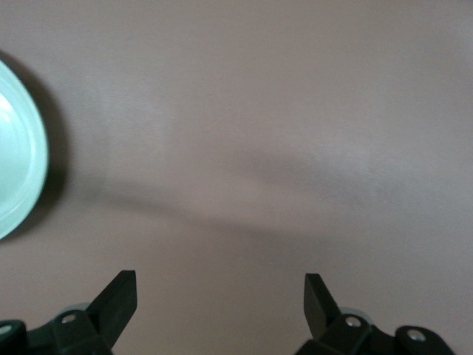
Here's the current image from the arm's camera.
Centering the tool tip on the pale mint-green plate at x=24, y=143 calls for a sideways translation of 19.3 cm left.
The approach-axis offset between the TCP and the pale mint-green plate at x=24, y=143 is 11.2 cm.
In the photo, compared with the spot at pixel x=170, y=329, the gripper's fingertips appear higher.
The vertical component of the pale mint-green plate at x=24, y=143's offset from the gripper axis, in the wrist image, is 8.8 cm up.
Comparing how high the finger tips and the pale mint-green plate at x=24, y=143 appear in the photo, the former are lower.
